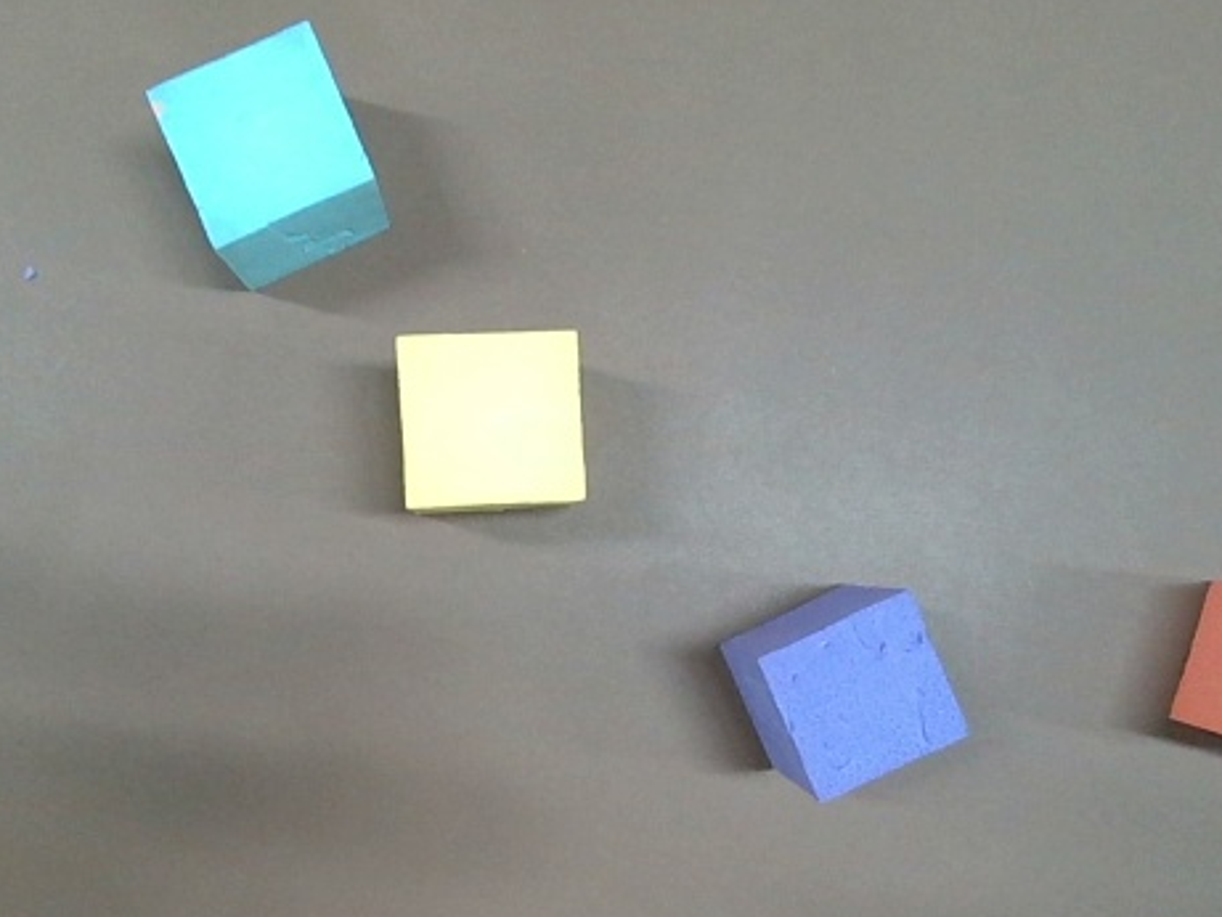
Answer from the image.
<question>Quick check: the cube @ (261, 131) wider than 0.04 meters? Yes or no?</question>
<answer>yes</answer>
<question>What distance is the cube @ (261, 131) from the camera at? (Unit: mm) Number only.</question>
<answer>351</answer>
